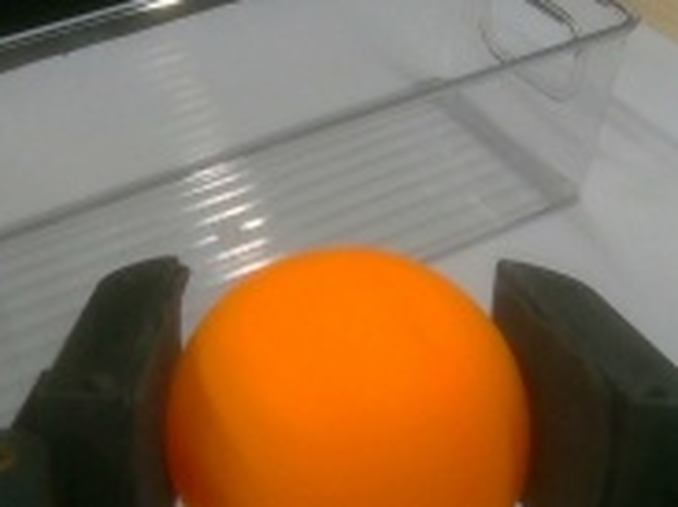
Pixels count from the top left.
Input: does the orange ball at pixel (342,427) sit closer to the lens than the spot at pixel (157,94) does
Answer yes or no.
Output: yes
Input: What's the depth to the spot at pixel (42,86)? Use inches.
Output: 11 in
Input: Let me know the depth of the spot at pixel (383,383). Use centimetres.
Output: 7 cm
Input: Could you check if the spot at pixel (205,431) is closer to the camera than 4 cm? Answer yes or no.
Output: no
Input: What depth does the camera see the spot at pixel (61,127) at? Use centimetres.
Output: 28 cm
